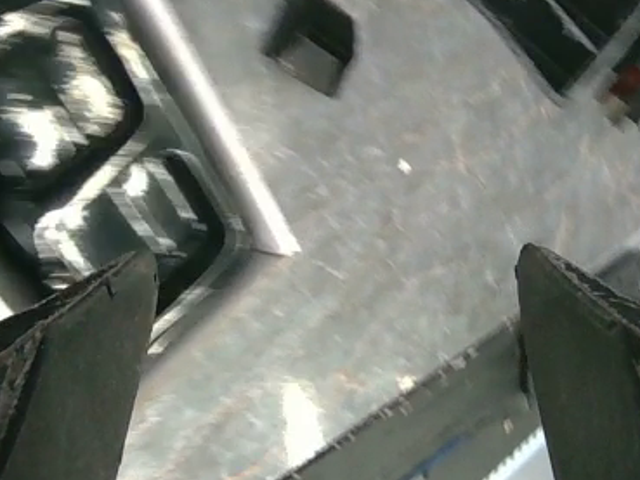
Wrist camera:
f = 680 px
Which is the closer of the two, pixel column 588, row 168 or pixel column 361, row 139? pixel column 361, row 139
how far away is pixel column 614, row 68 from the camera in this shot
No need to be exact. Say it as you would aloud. twenty-four centimetres
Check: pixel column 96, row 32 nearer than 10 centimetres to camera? no
